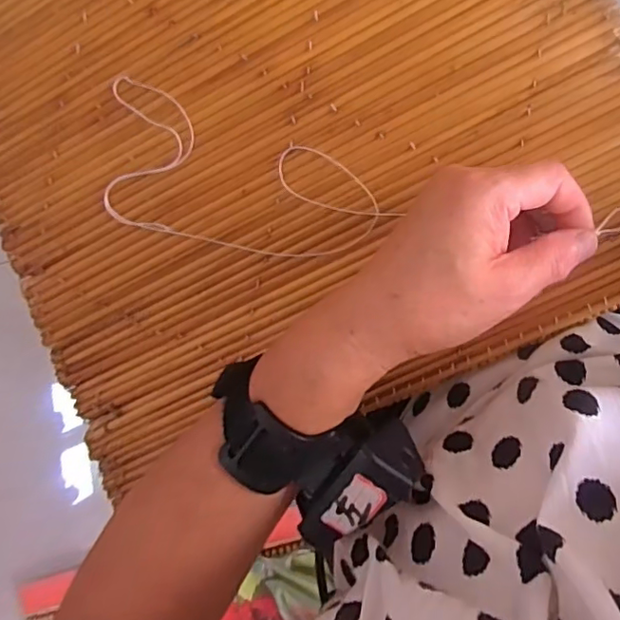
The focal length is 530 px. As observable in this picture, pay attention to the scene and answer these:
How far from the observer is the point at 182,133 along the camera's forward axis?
345 mm

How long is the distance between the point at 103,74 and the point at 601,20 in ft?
1.048

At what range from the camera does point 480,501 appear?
26.5 cm

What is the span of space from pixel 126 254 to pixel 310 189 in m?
0.135

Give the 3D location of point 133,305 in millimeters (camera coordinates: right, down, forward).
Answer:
(-114, -10, 390)

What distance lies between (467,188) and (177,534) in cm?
21.2

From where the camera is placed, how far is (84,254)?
15.47 inches

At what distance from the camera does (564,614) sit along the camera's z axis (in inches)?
8.29

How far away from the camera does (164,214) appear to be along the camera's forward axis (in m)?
0.368

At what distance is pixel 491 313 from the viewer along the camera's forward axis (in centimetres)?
22.2

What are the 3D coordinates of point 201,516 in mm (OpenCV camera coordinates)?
(-46, 89, 287)

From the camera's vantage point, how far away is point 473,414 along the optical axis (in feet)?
1.017

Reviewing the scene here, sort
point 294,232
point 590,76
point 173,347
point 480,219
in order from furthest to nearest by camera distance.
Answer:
point 173,347 > point 294,232 > point 590,76 > point 480,219

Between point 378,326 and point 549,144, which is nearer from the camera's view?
point 378,326

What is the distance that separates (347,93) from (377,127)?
0.028 m

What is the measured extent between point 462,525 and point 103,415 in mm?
264

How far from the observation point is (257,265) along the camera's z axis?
353mm

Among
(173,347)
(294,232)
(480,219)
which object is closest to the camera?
(480,219)

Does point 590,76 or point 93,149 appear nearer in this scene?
point 590,76

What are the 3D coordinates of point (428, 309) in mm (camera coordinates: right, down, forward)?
(51, -2, 222)

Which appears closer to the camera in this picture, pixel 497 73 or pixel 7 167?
pixel 497 73

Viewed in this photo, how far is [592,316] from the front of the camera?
303mm

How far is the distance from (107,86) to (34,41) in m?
0.058
